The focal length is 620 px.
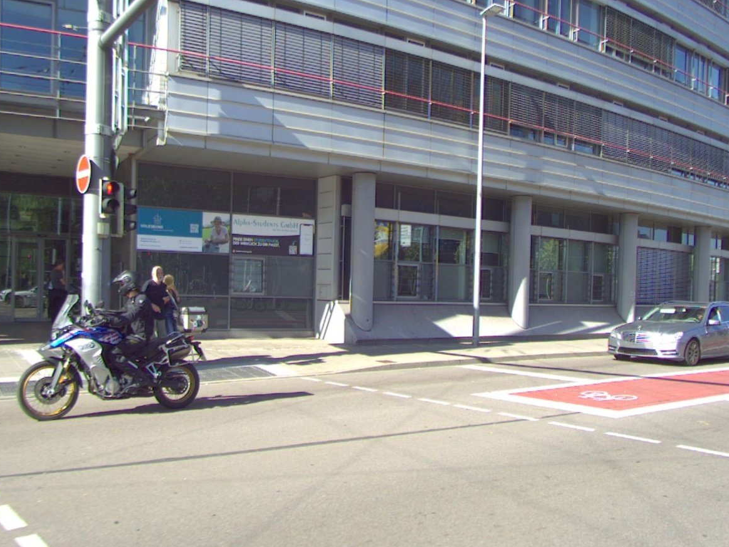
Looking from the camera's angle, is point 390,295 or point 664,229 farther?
point 664,229

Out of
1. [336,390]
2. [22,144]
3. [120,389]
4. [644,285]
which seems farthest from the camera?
[644,285]

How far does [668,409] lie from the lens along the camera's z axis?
27.9 ft

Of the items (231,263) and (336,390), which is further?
(231,263)

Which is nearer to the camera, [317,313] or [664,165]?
[317,313]

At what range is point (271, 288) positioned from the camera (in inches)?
646

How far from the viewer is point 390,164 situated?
15996 mm

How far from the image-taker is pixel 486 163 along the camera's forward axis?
58.2 ft

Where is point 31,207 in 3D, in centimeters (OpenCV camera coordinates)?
(-1203, -232, 2150)

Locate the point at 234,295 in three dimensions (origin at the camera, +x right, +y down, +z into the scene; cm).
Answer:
(-338, 54, 1591)

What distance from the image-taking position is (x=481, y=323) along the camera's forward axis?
17.1 m

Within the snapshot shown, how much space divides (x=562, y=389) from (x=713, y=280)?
66.9ft

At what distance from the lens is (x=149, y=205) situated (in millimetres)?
14882

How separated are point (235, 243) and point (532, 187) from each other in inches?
354

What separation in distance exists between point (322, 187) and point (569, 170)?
8.03 metres

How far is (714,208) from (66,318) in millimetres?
25570

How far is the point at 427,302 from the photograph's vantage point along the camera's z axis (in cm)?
1793

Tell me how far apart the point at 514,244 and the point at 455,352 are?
20.7ft

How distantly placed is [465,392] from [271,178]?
8.96 meters

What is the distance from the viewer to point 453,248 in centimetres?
2587

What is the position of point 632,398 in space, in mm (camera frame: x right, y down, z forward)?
(3897, 1762, 9514)

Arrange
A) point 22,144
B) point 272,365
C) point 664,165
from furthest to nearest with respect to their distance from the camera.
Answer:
point 664,165, point 22,144, point 272,365

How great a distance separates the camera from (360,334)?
15.7 meters
